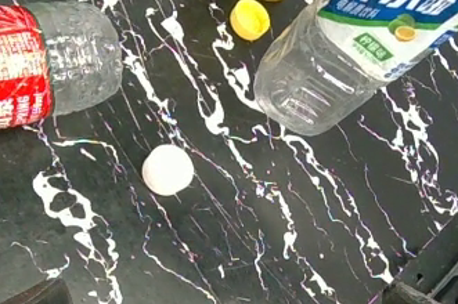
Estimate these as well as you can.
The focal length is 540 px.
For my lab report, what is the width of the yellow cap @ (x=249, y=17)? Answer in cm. 3.1 centimetres
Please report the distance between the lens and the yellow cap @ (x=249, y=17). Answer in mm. 420 millimetres
